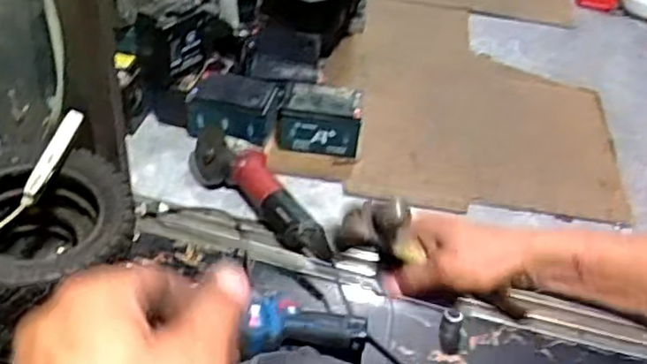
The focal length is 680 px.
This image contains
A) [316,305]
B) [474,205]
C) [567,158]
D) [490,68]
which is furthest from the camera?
[490,68]

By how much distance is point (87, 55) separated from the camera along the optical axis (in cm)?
110.2

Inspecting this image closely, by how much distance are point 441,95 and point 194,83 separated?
56.5 cm

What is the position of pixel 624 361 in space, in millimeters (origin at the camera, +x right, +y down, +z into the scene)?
(448, 267, 1011)

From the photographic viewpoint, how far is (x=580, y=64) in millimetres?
1664

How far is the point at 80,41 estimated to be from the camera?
1083 millimetres

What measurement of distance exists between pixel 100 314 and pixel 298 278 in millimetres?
799

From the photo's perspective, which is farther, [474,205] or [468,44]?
[468,44]

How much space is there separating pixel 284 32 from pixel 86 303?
50.36 inches

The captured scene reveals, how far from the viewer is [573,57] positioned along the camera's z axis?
1.69 metres

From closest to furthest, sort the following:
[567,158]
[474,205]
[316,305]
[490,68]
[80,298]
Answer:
[80,298], [316,305], [474,205], [567,158], [490,68]

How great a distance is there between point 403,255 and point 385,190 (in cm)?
63.2

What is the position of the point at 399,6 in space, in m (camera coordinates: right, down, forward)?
(0.204, -0.468, 1.814)

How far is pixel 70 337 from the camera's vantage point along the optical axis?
254 millimetres

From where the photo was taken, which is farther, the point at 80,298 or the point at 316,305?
the point at 316,305

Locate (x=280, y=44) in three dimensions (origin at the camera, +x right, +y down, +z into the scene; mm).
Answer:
(-91, -292, 1445)

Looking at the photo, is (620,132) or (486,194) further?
(620,132)

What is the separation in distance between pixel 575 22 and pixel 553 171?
709 millimetres

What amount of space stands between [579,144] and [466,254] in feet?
3.05

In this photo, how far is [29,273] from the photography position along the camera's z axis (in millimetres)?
832

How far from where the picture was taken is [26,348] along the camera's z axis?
0.25m

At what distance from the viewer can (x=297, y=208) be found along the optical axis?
42.54 inches

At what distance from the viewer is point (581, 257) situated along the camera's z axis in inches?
23.03
